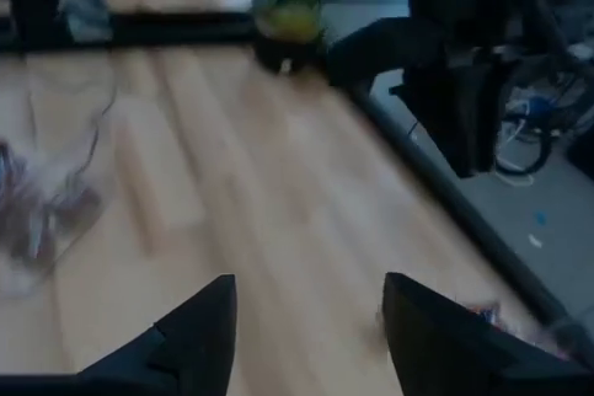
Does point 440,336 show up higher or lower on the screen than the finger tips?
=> Point 440,336 is lower in the camera image.
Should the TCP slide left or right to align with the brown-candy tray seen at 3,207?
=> My answer: left.
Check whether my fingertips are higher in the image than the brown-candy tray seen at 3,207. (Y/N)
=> N.
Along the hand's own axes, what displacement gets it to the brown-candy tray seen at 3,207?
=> The gripper should go 23.9 centimetres left, 5.4 centimetres down and 23.3 centimetres forward.
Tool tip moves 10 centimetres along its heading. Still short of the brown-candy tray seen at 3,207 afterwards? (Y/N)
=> Y
